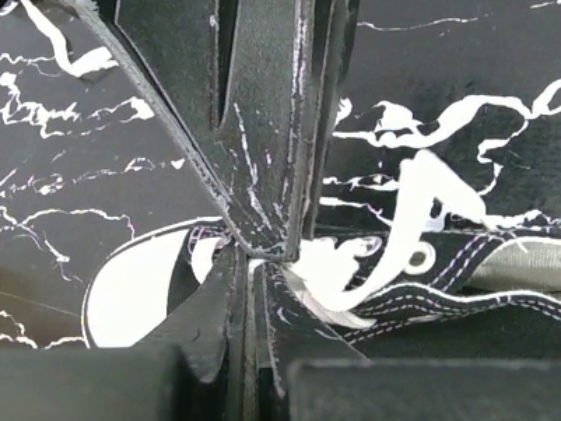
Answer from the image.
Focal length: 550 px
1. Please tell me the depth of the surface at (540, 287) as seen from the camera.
13.9 centimeters, roughly.
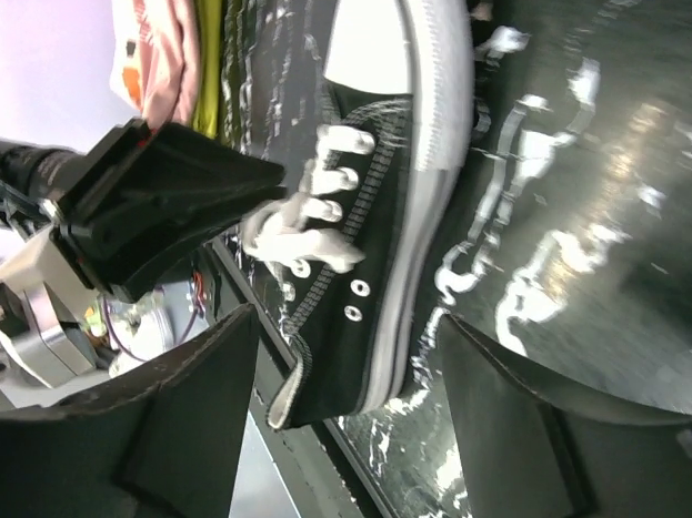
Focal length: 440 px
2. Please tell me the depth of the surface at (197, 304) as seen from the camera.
66.6 centimeters, roughly.
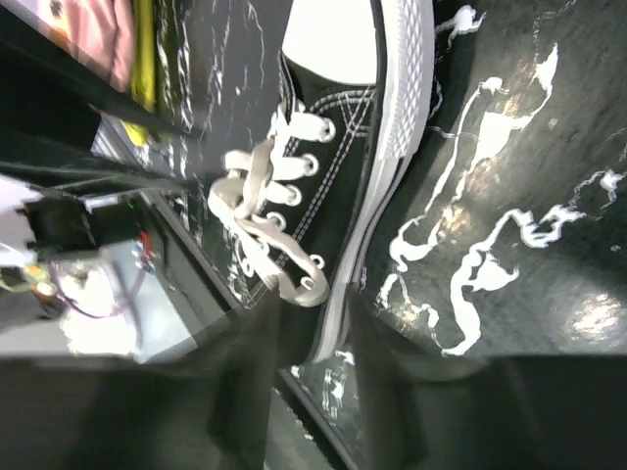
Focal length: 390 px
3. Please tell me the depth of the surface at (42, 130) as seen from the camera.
21.3 centimeters, roughly.
